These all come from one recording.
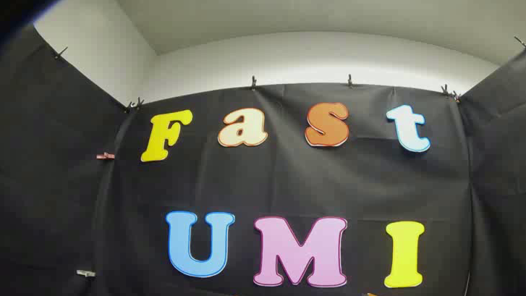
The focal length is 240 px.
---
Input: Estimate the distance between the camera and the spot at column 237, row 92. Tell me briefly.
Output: Approximately 52.4 inches.
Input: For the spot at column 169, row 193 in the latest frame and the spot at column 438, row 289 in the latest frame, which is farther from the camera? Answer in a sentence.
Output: My answer is the spot at column 169, row 193 in the latest frame.
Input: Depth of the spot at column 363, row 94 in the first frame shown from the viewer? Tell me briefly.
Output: That's 45.1 inches.
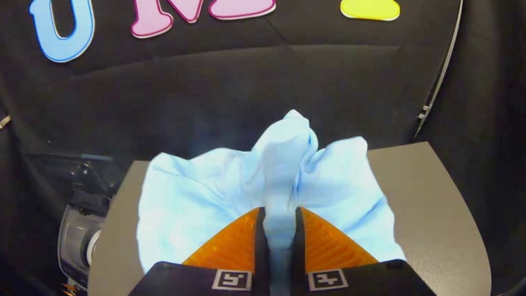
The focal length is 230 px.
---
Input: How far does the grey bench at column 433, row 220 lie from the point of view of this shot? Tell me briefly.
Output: Looks like 6.9 inches.
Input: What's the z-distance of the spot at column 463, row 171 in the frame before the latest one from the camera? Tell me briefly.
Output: That's 32.4 inches.
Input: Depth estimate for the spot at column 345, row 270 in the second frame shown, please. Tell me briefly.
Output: Depth: 2.8 inches.
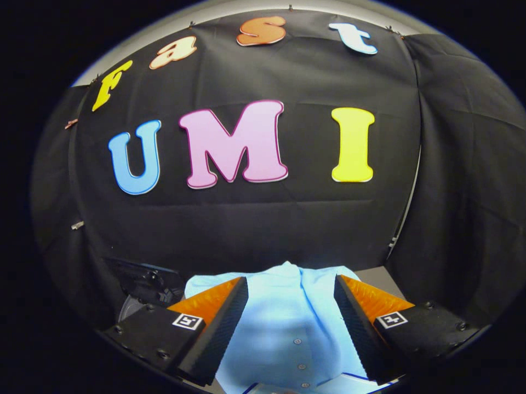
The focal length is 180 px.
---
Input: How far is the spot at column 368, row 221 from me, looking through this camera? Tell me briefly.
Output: About 25.7 inches from the camera.
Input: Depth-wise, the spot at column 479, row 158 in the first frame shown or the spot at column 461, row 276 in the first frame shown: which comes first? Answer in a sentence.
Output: The spot at column 461, row 276 in the first frame shown is nearer the lens.
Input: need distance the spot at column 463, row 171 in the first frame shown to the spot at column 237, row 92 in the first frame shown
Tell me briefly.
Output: About 50.1 inches apart.
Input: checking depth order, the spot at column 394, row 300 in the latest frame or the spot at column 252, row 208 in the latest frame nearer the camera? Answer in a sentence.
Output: The nearer one is the spot at column 394, row 300 in the latest frame.
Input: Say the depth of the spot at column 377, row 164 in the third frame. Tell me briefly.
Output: It's roughly 22.1 inches from the lens.
